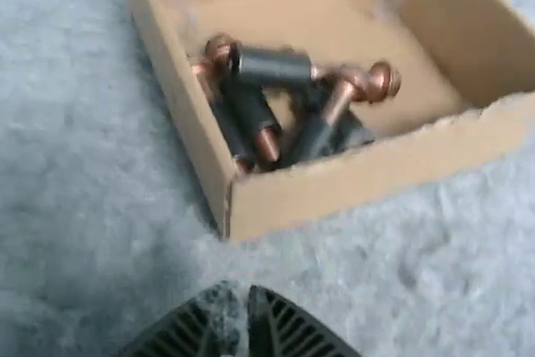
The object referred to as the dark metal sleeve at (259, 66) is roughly 3.7cm long.
